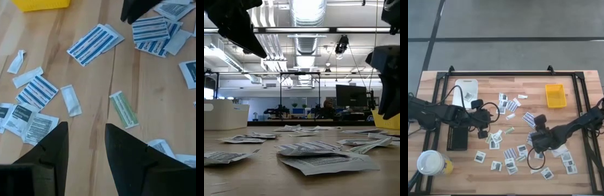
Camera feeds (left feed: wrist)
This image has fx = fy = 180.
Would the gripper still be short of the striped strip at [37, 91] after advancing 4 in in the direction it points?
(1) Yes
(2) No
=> (1) Yes
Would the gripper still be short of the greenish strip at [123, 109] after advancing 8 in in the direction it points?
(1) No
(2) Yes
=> (1) No
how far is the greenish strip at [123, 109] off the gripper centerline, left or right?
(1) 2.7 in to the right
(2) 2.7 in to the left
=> (1) 2.7 in to the right
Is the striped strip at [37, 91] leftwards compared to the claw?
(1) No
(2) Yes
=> (2) Yes
